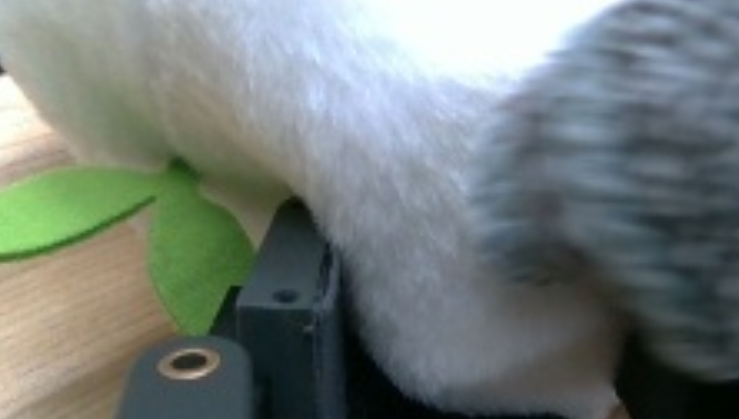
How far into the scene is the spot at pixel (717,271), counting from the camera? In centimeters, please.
6.3 cm

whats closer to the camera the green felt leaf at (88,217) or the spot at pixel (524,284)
The spot at pixel (524,284)

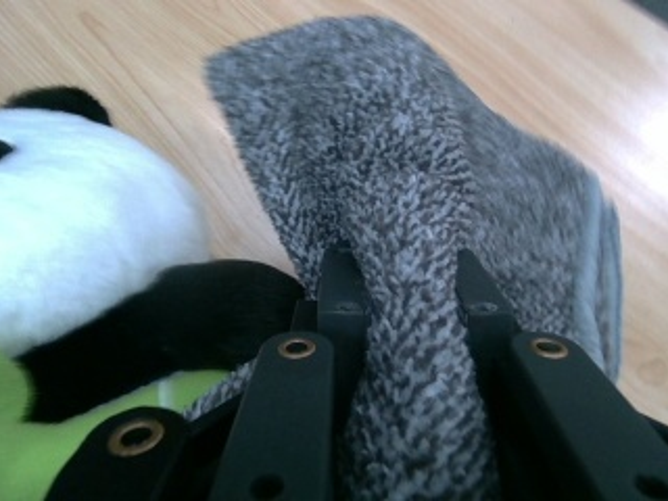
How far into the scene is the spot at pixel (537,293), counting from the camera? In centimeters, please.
12.2 cm

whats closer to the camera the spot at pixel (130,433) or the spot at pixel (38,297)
The spot at pixel (130,433)

